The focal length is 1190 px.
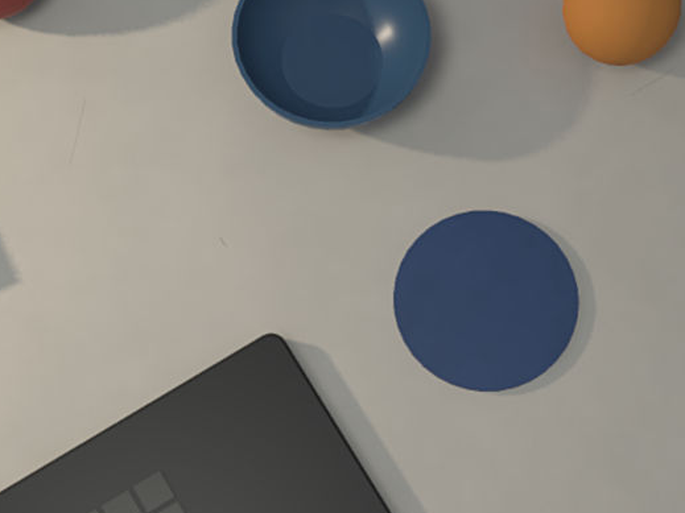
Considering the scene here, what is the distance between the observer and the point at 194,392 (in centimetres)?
64.2

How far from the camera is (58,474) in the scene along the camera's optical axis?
24.84 inches

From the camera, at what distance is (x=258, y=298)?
0.668 meters

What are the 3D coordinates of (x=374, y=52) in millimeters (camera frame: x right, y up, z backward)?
(19, 121, -704)

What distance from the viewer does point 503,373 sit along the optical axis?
652mm

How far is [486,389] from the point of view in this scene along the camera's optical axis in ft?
2.131

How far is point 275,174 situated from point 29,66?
0.159m

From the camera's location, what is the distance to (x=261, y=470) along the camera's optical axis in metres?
0.631

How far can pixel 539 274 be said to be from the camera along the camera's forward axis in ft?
2.189

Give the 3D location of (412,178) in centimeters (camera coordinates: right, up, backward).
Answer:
(4.0, 4.5, -68.7)

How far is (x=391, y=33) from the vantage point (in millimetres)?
701

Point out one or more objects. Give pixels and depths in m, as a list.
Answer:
- bowl (331, 36): 0.707 m
- coaster (486, 301): 0.663 m
